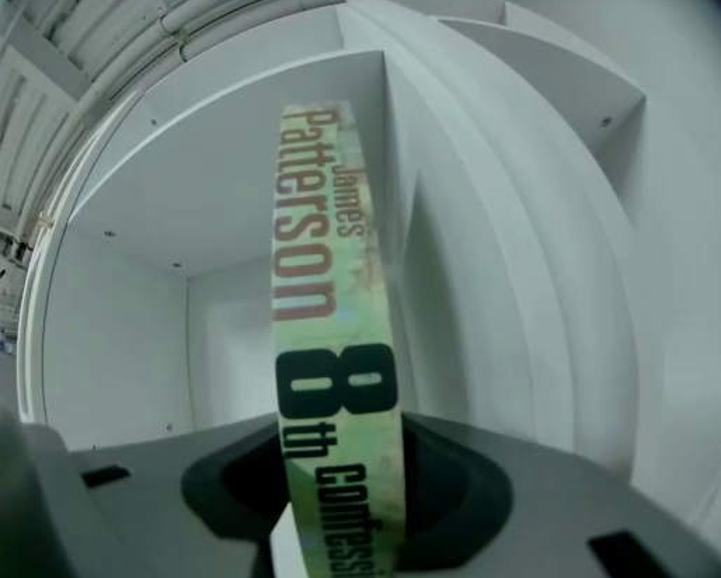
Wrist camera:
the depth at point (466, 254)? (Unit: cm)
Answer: 8.4
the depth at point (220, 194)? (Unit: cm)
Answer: 18.9
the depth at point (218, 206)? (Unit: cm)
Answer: 20.4
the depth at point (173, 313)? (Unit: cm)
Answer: 29.4
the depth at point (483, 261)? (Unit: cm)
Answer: 7.3
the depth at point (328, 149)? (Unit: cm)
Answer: 10.2
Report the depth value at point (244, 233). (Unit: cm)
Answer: 26.5
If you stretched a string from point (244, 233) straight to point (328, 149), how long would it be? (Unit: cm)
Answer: 21.6
